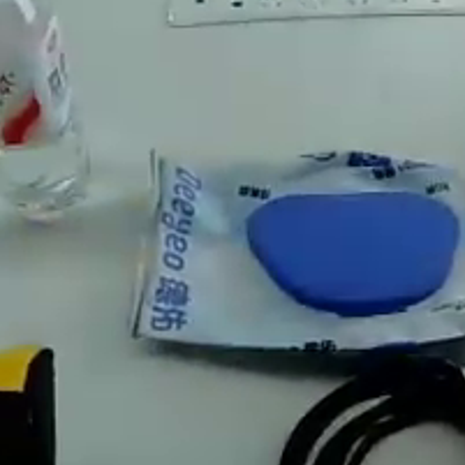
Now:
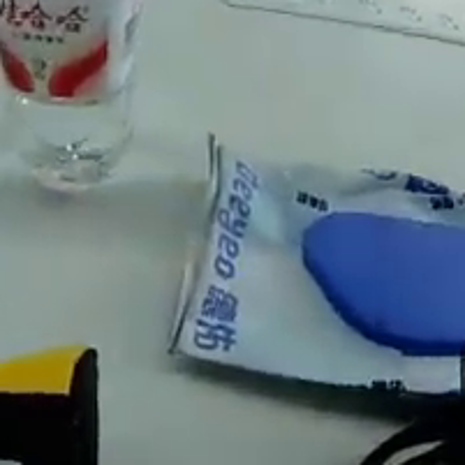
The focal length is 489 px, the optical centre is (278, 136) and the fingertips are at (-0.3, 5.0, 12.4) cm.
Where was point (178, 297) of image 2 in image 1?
[135, 291]
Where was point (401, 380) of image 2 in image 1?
[332, 339]
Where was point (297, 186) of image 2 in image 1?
[238, 181]
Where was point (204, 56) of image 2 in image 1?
[154, 80]
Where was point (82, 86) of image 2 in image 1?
[27, 134]
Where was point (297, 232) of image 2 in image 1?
[241, 221]
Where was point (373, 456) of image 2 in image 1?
[315, 413]
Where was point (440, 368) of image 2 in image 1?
[379, 326]
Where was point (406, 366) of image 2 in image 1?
[343, 327]
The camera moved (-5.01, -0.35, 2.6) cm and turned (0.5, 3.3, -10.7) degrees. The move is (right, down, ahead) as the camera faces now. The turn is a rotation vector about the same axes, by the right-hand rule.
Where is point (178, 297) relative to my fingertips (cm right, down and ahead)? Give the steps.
Match in image 1: (135, 291)
Lens distortion: too large to triangulate
Depth by eye ≈ 19.4 cm
Right of the camera ≈ -4.2 cm
Down from the camera ≈ 6.8 cm
From the fingertips = (right, down, depth) - fingertips = (-4.2, 6.8, 19.4) - (-0.3, 5.0, 12.4) = (-3.9, 1.8, 7.0) cm
Is that point where the fingertips would close? no
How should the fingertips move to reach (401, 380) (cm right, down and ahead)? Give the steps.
Match in image 1: (332, 339)
Lens distortion: too large to triangulate
Depth by eye ≈ 16.3 cm
Right of the camera ≈ 4.6 cm
Down from the camera ≈ 9.2 cm
From the fingertips = (right, down, depth) - fingertips = (4.6, 9.2, 16.3) - (-0.3, 5.0, 12.4) = (4.9, 4.2, 3.9) cm
Is that point where the fingertips would close? no
